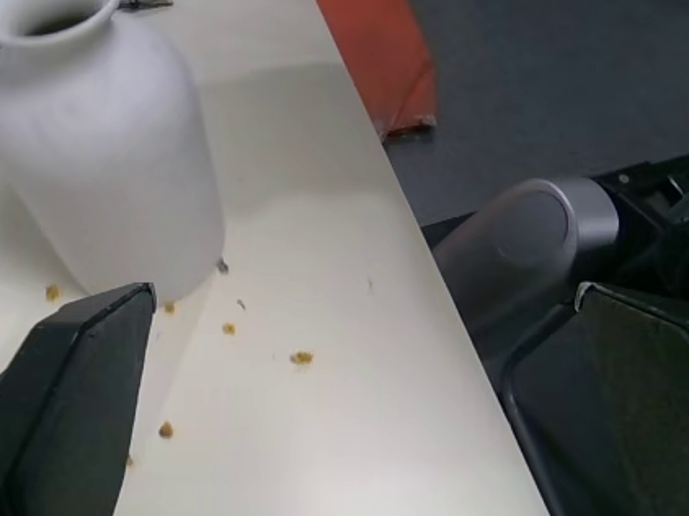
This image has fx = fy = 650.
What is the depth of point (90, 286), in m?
0.276
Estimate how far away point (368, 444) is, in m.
0.251
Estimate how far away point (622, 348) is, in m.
0.090
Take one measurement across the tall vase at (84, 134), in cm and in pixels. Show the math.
Physical size ~ 7.2 cm
Endpoints: (5, 174), (192, 81)
Size in pixels = sqrt((192 - 5)**2 + (174 - 81)**2) = 209 px
